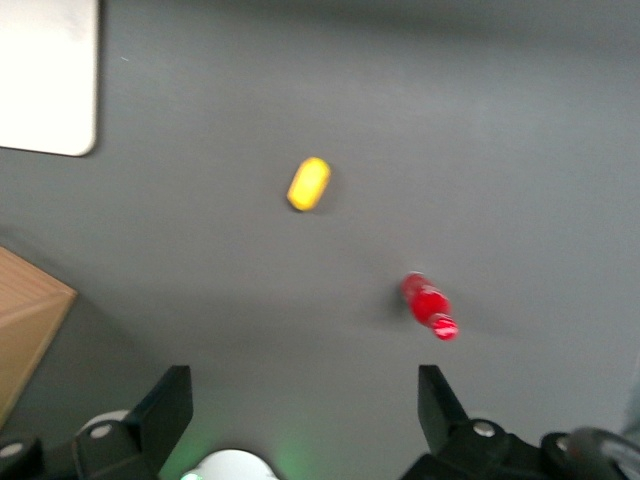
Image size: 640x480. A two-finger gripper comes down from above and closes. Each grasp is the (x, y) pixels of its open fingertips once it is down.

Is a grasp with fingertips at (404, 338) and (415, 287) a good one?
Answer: No

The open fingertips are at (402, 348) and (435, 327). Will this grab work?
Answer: No

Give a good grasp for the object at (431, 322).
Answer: [[420, 329], [452, 306]]

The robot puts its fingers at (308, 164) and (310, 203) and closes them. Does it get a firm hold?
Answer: No

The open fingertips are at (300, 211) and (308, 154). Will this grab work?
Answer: Yes

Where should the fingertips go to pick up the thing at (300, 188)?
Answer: [[292, 175], [326, 192]]

